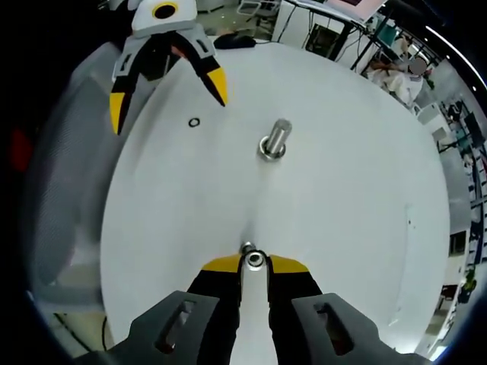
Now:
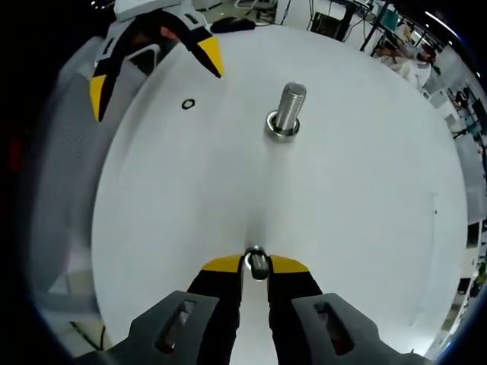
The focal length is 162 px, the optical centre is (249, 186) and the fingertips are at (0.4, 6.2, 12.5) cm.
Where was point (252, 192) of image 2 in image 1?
[246, 202]
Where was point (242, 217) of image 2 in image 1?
[238, 223]
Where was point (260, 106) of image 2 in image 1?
[255, 127]
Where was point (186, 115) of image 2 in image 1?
[191, 132]
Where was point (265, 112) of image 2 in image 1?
[259, 136]
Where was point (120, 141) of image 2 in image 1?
[131, 149]
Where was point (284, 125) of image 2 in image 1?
[273, 150]
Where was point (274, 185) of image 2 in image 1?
[263, 196]
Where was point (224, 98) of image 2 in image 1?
[226, 120]
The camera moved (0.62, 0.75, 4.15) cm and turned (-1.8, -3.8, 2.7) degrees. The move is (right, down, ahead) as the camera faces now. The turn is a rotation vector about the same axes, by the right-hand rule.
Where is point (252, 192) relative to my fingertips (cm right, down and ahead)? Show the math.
In image 1: (246, 202)
Lens distortion: small
Without the rotation = (246, 202) rotated by (1.8, 3.8, -2.7) degrees = (257, 197)
Parallax in x = 257 − 252 = 5 px, too small to triangulate
Depth by eye ≈ 15.0 cm
Right of the camera = (x − centre x) × depth ÷ focal length = (252 − 249) × 15.0 ÷ 162 = 0.3 cm
Down from the camera = (y − centre y) × depth ÷ focal length = (192 − 186) × 15.0 ÷ 162 = 0.6 cm
From the fingertips = (right, down, depth) − fingertips = (0.3, 0.6, 15.0) − (0.4, 6.2, 12.5) = (-0.1, -5.6, 2.5) cm
Between the fingers? no
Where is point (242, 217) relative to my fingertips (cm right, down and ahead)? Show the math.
In image 1: (238, 223)
Lens distortion: small
Without the rotation = (238, 223) rotated by (1.8, 3.8, -2.7) degrees = (250, 218)
Parallax in x = 250 − 242 = 8 px, too small to triangulate
Depth by eye ≈ 14.4 cm
Right of the camera = (x − centre x) × depth ÷ focal length = (242 − 249) × 14.4 ÷ 162 = -0.6 cm
Down from the camera = (y − centre y) × depth ÷ focal length = (217 − 186) × 14.4 ÷ 162 = 2.8 cm
From the fingertips = (right, down, depth) − fingertips = (-0.6, 2.8, 14.4) − (0.4, 6.2, 12.5) = (-1.0, -3.4, 1.9) cm
Between the fingers? no
